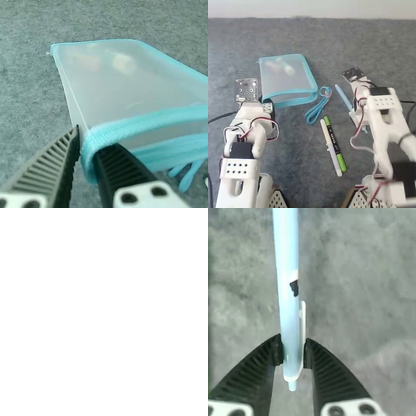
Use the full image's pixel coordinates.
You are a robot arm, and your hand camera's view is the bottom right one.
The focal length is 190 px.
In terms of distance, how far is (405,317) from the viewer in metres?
0.144

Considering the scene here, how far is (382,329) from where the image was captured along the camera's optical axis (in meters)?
0.148

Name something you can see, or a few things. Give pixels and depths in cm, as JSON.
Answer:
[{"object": "pale blue pen", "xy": [285, 273], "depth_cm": 10.1}]

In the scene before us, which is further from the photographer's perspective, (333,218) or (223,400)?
(333,218)

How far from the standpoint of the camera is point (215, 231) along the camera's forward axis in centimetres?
11.9

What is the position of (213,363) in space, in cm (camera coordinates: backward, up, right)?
(-15.9, -4.3, -8.1)

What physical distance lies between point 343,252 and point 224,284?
0.271 feet

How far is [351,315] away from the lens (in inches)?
5.62

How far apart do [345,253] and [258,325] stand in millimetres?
80

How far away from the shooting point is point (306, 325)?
0.476 ft

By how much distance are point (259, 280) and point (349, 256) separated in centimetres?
6.1

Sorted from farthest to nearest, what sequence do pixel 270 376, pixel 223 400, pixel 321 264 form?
pixel 321 264
pixel 270 376
pixel 223 400

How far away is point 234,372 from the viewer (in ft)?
0.307

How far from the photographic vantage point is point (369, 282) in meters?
0.133

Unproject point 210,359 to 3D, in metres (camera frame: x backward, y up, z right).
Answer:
(-0.157, -0.039, -0.083)

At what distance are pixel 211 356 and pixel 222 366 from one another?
1.3cm

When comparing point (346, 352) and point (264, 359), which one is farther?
point (346, 352)

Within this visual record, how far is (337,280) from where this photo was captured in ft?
0.434
